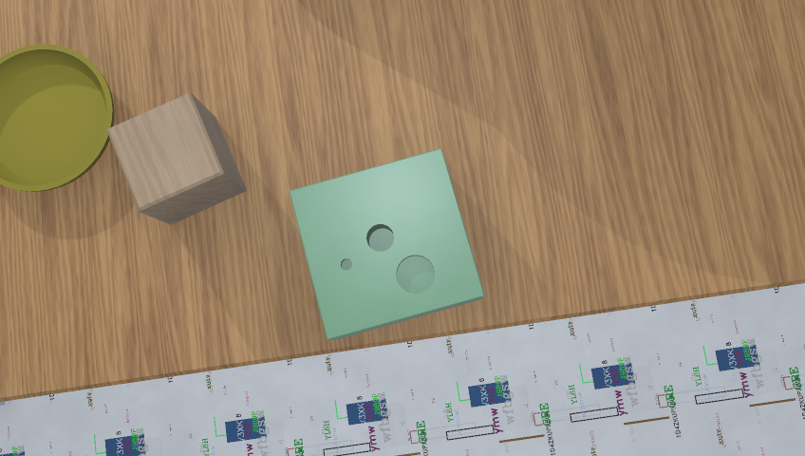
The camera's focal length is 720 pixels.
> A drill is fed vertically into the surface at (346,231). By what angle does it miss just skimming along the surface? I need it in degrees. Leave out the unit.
90
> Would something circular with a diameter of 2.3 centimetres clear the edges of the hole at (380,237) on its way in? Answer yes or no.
No.
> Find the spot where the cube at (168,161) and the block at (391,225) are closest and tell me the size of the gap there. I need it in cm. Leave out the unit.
2.9
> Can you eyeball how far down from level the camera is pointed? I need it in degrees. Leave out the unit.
81
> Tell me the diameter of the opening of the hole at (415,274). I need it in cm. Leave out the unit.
1.7
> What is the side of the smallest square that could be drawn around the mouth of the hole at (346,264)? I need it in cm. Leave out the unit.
0.5
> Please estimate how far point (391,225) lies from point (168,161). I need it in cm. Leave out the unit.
10.5
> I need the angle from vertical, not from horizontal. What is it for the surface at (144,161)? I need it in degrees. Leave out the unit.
90
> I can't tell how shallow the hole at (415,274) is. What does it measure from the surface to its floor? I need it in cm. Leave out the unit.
0.4
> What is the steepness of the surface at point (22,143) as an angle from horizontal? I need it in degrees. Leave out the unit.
0
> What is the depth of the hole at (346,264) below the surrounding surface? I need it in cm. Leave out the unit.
0.3
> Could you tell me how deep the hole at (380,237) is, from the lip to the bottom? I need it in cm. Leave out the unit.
1.4
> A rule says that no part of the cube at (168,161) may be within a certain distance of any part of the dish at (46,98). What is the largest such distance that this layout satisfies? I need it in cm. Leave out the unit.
1.3
